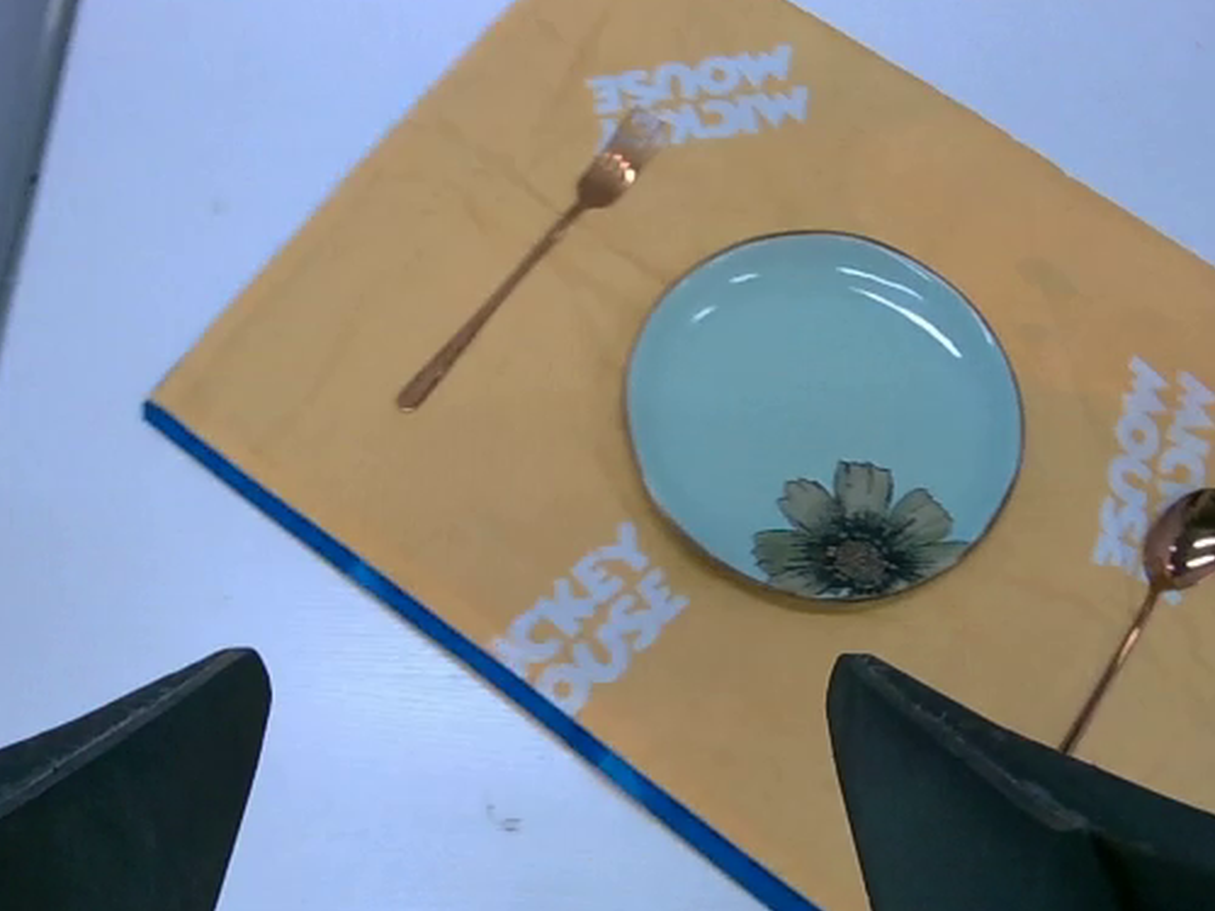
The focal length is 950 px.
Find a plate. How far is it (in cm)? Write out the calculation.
Position in the image: (824, 414)
Edge pixels: (685, 276), (961, 553)
Size in pixels = sqrt((961 - 685)**2 + (553 - 276)**2) = 391 px
Physical size ~ 19.5 cm
Depth = focal length * physical size / size in pixels = 950 * 19.5 / 391 = 47.4 cm
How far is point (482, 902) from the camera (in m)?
0.434
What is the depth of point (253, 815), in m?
0.443
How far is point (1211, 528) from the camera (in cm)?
45.7
